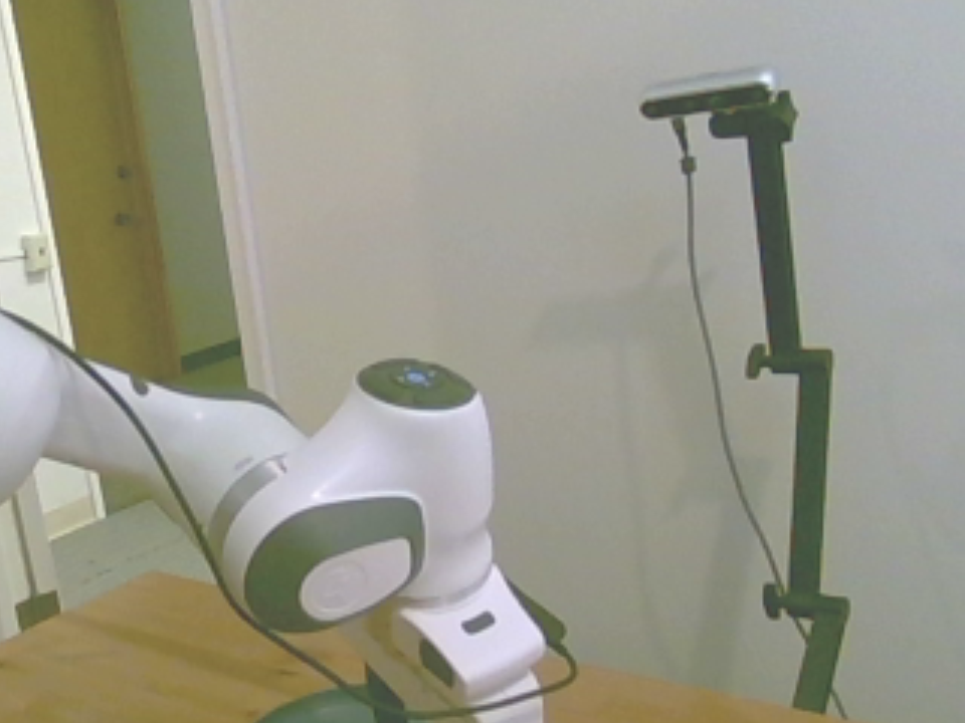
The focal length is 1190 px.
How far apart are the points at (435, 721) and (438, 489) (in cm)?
18.8
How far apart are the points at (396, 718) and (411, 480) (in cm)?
27.7
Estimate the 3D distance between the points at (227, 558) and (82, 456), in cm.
10.1
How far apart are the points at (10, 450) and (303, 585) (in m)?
0.190
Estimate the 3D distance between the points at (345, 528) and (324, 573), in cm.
2.7
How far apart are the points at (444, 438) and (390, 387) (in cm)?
4.2
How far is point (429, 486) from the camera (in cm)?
66.5
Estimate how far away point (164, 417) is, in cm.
69.4
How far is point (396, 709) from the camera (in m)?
0.863
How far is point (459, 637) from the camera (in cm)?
70.7
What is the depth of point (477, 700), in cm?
70.3
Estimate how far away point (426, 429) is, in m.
0.650
